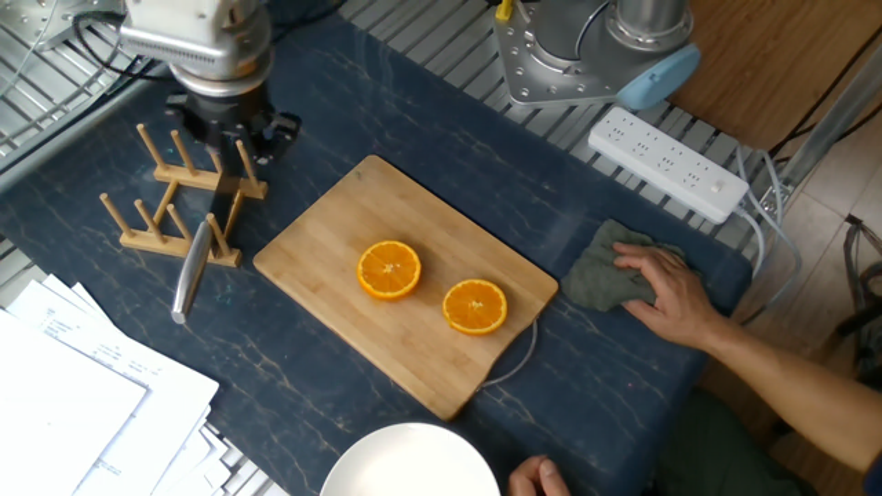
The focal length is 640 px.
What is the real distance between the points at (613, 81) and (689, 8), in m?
0.14
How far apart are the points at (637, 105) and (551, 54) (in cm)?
17.8
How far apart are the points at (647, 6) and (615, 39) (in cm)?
7.1
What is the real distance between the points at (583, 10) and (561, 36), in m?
0.06
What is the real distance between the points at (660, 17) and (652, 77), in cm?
8.5
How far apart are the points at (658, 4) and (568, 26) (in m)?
0.18
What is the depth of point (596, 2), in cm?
89.4
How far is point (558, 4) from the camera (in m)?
0.92
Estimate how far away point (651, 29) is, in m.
0.80
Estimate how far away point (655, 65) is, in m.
0.84
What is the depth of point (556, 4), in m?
0.92
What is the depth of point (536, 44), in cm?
101.6
